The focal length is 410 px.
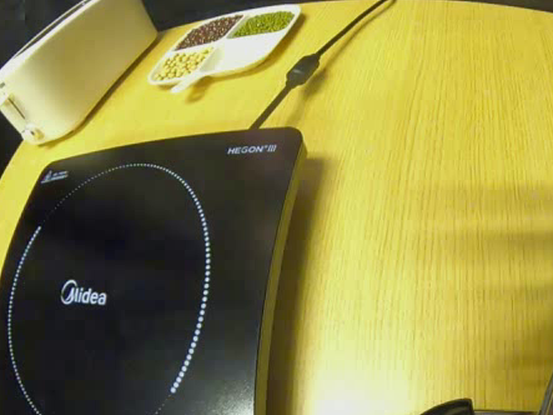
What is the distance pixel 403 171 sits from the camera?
0.266 metres

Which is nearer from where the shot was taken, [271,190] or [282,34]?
[271,190]

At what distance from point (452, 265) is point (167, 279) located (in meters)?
0.171

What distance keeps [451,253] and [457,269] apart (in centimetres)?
1.3

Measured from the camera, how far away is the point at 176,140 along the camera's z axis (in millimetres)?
292

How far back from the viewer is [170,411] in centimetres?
18.7

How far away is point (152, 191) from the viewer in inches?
10.64

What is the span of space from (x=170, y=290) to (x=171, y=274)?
0.011m

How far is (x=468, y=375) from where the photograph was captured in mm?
179

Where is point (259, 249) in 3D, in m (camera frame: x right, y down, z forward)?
(-0.010, 0.025, 0.217)

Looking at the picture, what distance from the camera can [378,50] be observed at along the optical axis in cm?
35.7

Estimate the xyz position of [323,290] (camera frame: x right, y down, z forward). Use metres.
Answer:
(0.028, 0.057, 0.236)

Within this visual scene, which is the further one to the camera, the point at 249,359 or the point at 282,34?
the point at 282,34

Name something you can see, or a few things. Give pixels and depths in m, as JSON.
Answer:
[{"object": "black induction cooktop", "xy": [127, 340], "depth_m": 0.218}]

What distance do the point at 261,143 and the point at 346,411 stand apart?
190 millimetres

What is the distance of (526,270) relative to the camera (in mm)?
199

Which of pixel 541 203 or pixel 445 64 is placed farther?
pixel 445 64

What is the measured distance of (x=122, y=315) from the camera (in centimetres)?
22.8
